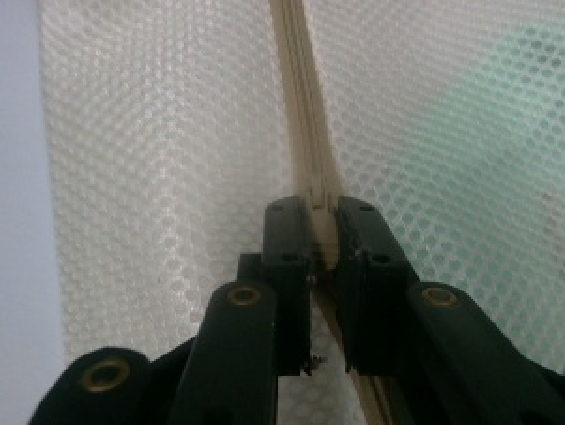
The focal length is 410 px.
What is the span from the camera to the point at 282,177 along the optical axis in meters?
0.12

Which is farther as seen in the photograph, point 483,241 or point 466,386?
point 483,241

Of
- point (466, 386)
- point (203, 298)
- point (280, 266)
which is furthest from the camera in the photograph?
point (203, 298)

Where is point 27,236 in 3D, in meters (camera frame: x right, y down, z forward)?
(-0.077, 0.007, 0.121)

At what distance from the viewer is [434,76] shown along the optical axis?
0.452 feet

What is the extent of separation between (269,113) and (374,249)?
0.06 m

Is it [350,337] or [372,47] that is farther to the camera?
[372,47]

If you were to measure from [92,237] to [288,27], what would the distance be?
8.8 cm

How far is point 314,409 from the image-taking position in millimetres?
87

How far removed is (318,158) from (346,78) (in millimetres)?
38

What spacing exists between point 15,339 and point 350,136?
11.2 centimetres

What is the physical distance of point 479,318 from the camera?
65mm

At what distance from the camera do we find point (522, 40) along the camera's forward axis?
0.14m

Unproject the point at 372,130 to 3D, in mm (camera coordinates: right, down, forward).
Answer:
(29, -26, 132)

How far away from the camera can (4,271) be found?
0.12 meters

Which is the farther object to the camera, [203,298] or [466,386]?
[203,298]

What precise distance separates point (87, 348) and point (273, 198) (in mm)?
69

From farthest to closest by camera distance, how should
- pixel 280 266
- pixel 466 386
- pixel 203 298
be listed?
pixel 203 298 → pixel 280 266 → pixel 466 386

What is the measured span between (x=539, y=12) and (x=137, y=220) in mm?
151

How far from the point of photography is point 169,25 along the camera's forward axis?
5.30 inches

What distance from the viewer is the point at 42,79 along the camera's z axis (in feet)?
0.43

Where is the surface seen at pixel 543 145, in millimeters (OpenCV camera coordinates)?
(84, -21, 132)

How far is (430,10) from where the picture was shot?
0.14 m
